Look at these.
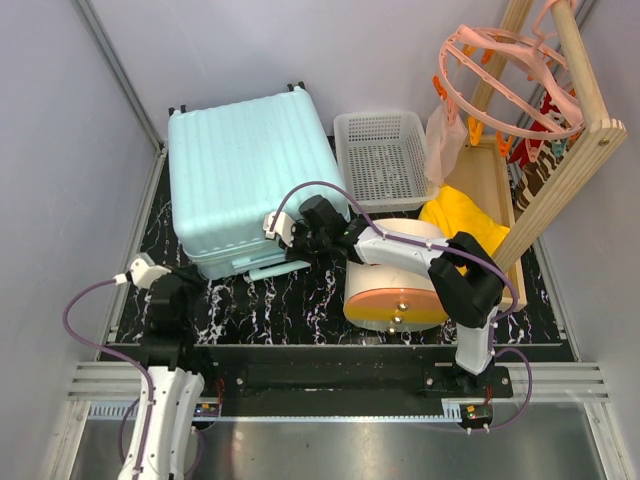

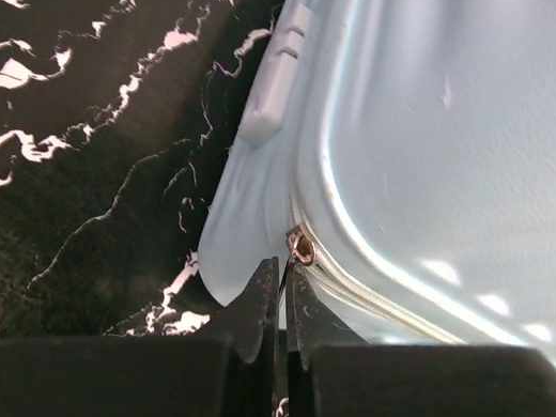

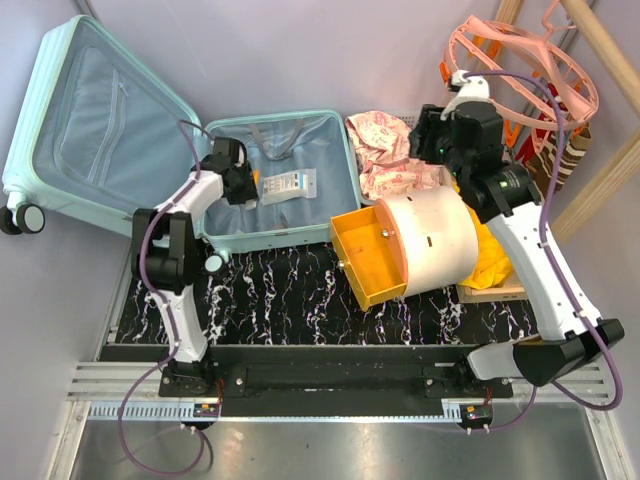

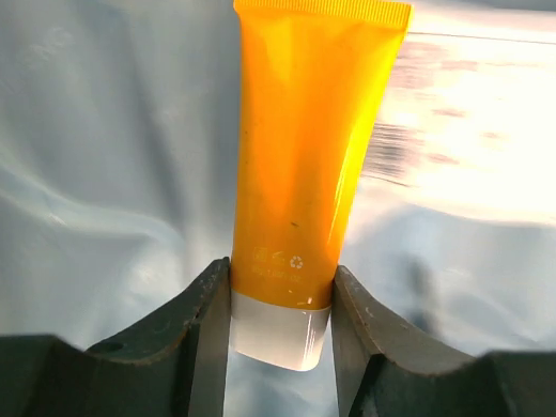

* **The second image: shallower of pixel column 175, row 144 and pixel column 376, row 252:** Pixel column 376, row 252.
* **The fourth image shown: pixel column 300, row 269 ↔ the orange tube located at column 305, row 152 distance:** 3.7 centimetres.
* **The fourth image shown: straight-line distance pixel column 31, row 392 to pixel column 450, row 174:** 14.0 centimetres.
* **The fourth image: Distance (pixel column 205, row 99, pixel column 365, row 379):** 12.1 centimetres.
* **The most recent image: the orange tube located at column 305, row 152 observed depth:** 11.8 centimetres.
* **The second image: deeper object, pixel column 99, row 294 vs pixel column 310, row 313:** Pixel column 99, row 294.
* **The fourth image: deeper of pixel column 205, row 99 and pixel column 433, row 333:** Pixel column 433, row 333.
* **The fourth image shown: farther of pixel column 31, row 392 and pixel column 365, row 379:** Pixel column 365, row 379.
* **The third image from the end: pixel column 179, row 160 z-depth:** 27.5 centimetres.
